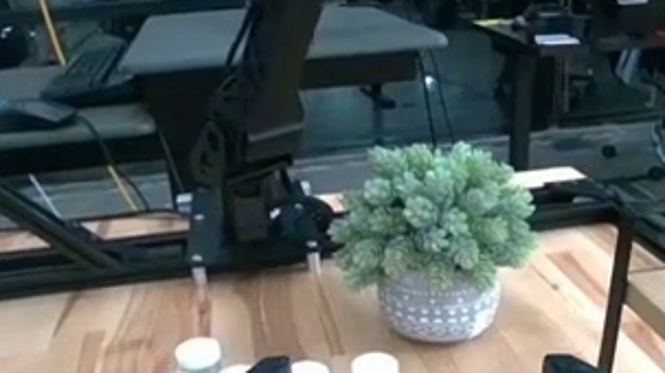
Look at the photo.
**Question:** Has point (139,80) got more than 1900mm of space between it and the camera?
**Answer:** No

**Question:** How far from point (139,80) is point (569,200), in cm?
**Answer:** Around 58.4cm

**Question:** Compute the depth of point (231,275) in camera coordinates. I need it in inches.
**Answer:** Around 26.3in

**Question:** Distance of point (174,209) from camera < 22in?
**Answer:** No

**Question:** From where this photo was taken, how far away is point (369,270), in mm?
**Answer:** Around 504mm

